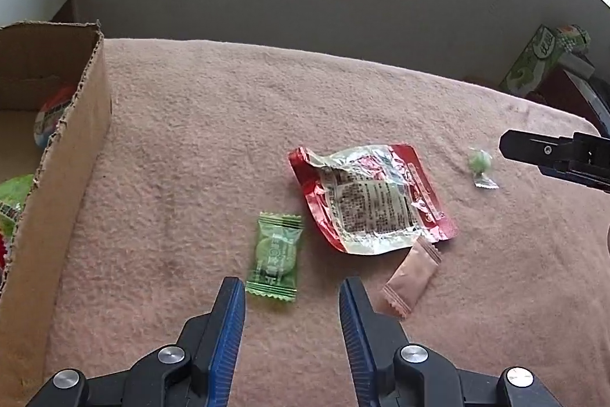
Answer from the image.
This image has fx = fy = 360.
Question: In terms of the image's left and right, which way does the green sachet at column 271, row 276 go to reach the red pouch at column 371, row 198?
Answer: Right.

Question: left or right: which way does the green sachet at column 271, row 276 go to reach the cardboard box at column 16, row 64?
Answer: Left.

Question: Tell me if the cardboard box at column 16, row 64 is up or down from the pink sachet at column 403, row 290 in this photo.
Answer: Up.

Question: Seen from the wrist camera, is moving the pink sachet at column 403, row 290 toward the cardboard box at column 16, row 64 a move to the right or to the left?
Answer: Left.

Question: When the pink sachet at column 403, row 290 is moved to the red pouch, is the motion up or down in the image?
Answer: Up.

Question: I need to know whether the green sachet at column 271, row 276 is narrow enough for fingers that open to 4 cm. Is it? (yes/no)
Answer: Yes.

